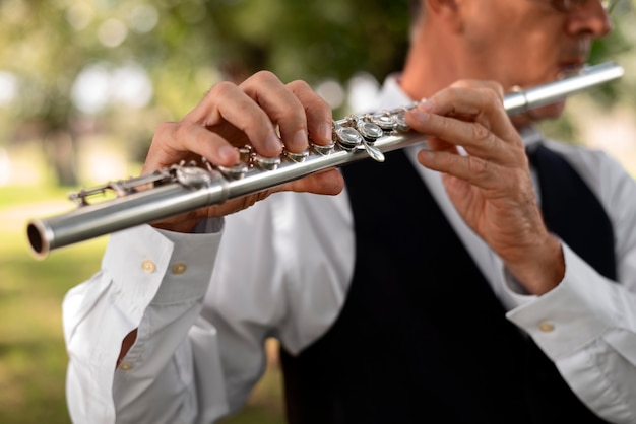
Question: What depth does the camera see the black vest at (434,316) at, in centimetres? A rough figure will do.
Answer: 136

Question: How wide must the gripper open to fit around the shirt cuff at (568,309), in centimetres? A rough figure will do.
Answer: 7

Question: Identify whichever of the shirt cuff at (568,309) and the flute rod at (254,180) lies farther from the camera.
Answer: shirt cuff

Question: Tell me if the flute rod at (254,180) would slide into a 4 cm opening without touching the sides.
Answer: yes

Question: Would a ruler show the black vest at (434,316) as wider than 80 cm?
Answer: no

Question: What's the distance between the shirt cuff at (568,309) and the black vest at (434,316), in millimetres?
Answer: 172

